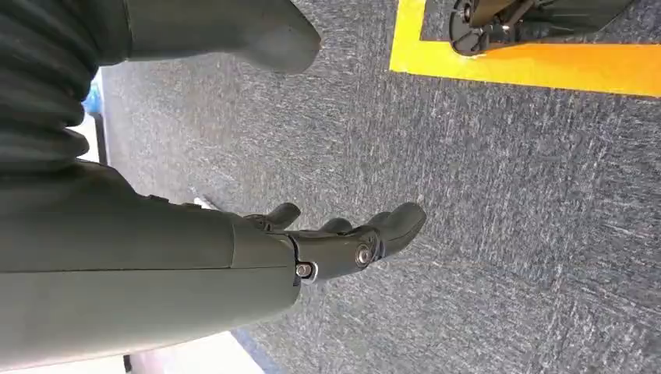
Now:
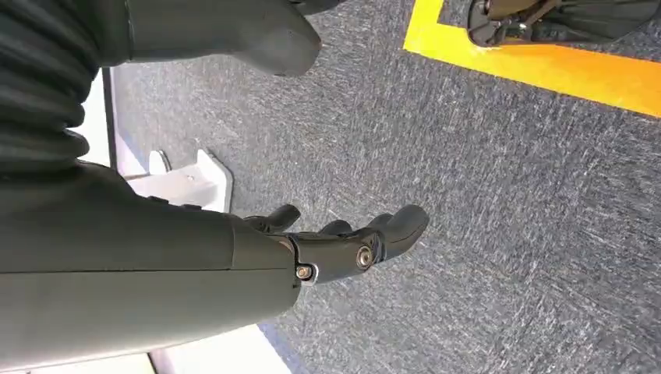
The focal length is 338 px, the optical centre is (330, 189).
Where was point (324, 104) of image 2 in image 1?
[317, 134]
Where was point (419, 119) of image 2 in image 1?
[415, 135]
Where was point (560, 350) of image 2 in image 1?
[606, 361]
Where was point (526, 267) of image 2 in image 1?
[551, 273]
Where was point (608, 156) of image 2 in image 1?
[615, 143]
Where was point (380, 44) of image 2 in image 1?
[366, 68]
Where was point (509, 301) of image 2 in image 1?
[539, 313]
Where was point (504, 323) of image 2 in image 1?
[538, 339]
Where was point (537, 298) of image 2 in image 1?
[569, 306]
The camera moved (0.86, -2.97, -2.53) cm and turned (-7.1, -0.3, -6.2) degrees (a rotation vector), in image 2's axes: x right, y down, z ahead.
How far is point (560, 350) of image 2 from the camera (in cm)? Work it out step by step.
Match in image 1: (606, 361)
Lens distortion: small
Corrected for the turn = (606, 361) rotated by (7.1, 0.3, 6.2) degrees = (576, 338)
Shift in x = 576 - 560 = 16 px
Pixels from centre = 576 - 330 = 246 px
Depth = (focal length * move right - pixels from centre * move ahead) / shift = (338 * 0.86 - 246 * (-2.53)) / 16 = (290.68 - (-622.38)) / 16 = 913.06 / 16 = 57.1 cm
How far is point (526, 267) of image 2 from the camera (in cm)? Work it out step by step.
Match in image 1: (551, 273)
Lens distortion: small
Corrected for the turn = (551, 273) rotated by (7.1, 0.3, 6.2) degrees = (540, 253)
Shift in x = 540 - 526 = 14 px
Pixels from centre = 540 - 330 = 210 px
Depth = (focal length * move right - pixels from centre * move ahead) / shift = (338 * 0.86 - 210 * (-2.53)) / 14 = (290.68 - (-531.3)) / 14 = 821.98 / 14 = 58.7 cm
